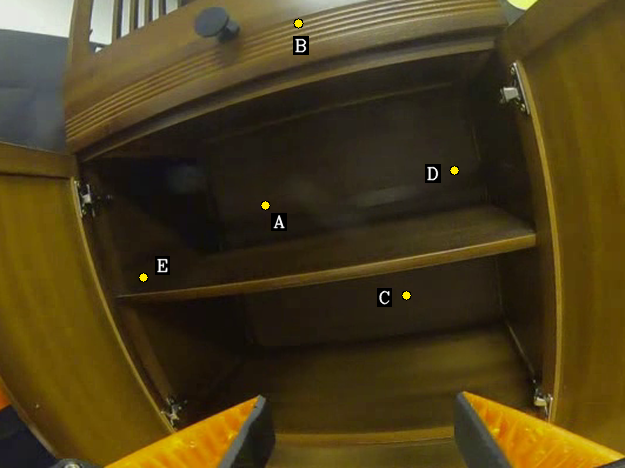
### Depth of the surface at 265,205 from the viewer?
The surface at 265,205 sits about 75.2 cm away.

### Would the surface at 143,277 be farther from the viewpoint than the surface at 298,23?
Yep

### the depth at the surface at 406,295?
Approximately 75.3 cm.

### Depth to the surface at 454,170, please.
Looks like 64.7 cm.

